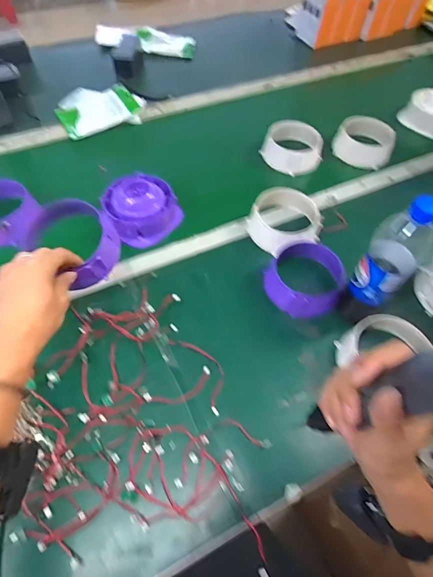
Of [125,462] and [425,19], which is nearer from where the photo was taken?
[125,462]

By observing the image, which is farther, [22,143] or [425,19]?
[425,19]

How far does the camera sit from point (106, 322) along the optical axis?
54.4 cm

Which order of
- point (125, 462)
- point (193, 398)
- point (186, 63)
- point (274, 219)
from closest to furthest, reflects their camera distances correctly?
point (125, 462) → point (193, 398) → point (274, 219) → point (186, 63)

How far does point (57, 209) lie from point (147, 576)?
475 millimetres

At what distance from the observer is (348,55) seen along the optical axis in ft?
3.577

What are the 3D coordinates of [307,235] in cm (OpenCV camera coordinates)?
(17.1, -10.0, 65.8)

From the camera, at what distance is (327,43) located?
118.2 centimetres

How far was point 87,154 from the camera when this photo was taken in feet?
3.221

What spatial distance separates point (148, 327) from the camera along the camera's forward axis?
21.61 inches

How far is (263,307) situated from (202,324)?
10.8 centimetres

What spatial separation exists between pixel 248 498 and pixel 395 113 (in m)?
1.035

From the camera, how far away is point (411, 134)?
0.955 m

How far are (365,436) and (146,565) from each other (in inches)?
11.48

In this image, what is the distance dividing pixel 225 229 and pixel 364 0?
1045 millimetres

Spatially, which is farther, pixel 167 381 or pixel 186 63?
pixel 186 63

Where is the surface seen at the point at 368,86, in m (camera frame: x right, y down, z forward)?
(0.446, -0.592, 1.029)

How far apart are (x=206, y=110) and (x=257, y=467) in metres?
0.781

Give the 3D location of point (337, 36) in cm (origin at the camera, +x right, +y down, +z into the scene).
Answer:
(39.7, -82.8, 115.5)

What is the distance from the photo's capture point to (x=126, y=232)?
639 mm

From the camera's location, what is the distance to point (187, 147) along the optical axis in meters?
0.935

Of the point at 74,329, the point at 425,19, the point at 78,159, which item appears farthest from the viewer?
the point at 425,19

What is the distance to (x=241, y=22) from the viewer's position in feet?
3.895
